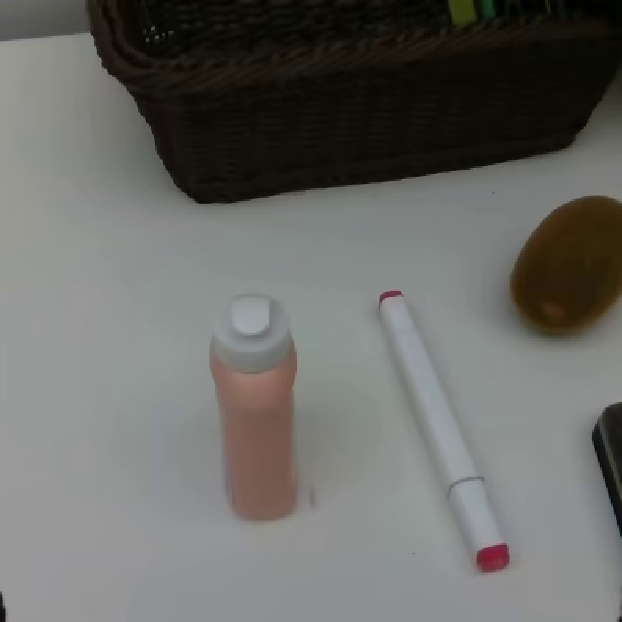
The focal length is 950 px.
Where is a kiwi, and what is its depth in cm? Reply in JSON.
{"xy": [578, 263], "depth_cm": 46.2}
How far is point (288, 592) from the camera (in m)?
0.41
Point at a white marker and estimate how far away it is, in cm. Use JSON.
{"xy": [442, 423], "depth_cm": 44.4}
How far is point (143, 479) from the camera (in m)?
0.45
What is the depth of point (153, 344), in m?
0.49
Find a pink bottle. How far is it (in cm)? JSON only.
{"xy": [256, 413], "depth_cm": 36.7}
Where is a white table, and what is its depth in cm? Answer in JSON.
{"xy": [7, 314], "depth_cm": 50.5}
